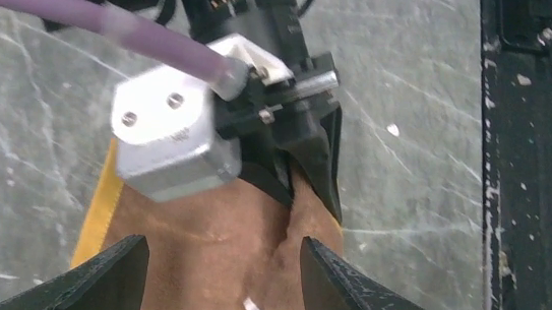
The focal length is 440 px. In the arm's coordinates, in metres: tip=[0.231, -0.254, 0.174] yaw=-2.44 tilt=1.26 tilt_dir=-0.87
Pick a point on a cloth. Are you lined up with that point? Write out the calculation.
Cloth: at (224, 300)
Spot straight below the gripper: (231, 306)
Gap right in the picture: about -0.005 m
Gap up in the picture: about 0.004 m
Picture right, in the arm's axes = (cos(yaw), sin(yaw)) = (cos(-2.44), sin(-2.44)) = (-0.764, -0.645)
Picture up, in the arm's axes = (-sin(yaw), cos(yaw)) = (0.645, -0.764)
Move = gap right * picture right + gap up * picture up = -0.005 * (-0.764, -0.645) + 0.004 * (0.645, -0.764) = (0.006, 0.000) m
New position = tip + move = (0.231, -0.254) + (0.006, 0.000) = (0.237, -0.254) m
Distance to move = sqrt(0.006^2 + 0.000^2) = 0.006 m
Lined up (within 0.02 m)? 0.006 < 0.02, so yes
